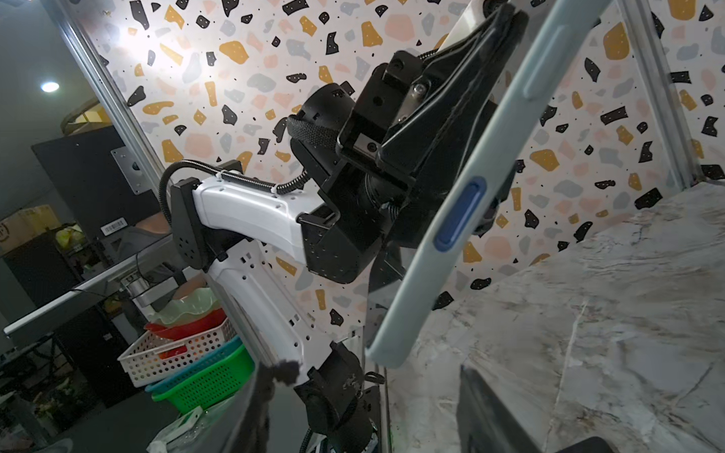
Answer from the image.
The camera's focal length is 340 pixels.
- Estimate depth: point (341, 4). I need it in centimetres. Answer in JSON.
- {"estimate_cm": 68.2}
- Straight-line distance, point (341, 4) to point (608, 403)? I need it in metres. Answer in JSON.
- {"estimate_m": 0.764}
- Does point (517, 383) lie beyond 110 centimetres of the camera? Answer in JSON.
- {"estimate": false}
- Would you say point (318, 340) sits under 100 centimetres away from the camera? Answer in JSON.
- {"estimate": true}
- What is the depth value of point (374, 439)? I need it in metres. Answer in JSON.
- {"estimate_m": 0.517}
